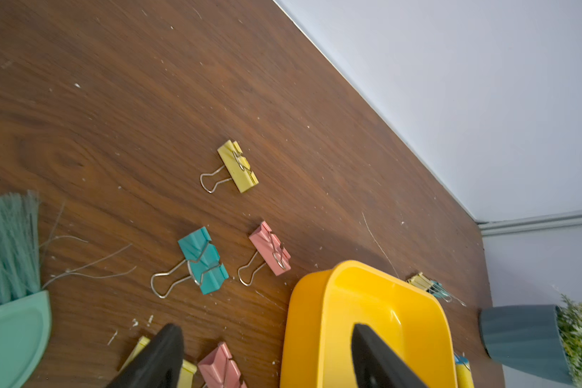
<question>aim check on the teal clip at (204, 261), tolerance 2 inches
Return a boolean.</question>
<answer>false</answer>
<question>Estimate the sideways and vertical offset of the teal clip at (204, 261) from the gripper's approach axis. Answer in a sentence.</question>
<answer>To line the gripper up with the teal clip at (204, 261) in its own frame, it should move 53 millimetres to the left and 59 millimetres down.</answer>
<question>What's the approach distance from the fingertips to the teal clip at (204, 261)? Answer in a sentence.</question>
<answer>Ignoring sideways offset, the teal clip at (204, 261) is ahead of the fingertips along the gripper's axis by 100 millimetres.</answer>
